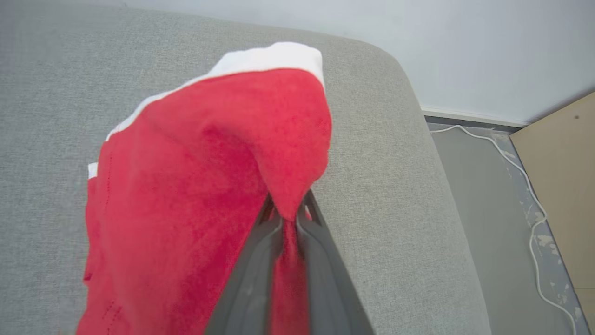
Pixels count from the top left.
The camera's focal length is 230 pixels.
<question>Which is nearer in depth, pixel (386, 15) or pixel (436, 285)?</question>
<answer>Pixel (436, 285).</answer>
<question>Camera distance of pixel (501, 146)?</question>
<answer>About 78 cm.</answer>
<question>Who's farther from the camera here, pixel (396, 241) or pixel (334, 87)?</question>
<answer>Pixel (334, 87).</answer>
<question>What is the depth value of pixel (397, 74)?</question>
<answer>About 36 cm.</answer>
<question>Pixel (94, 136) is less than 10 cm from camera, true? Reply YES or NO.</question>
<answer>NO.</answer>
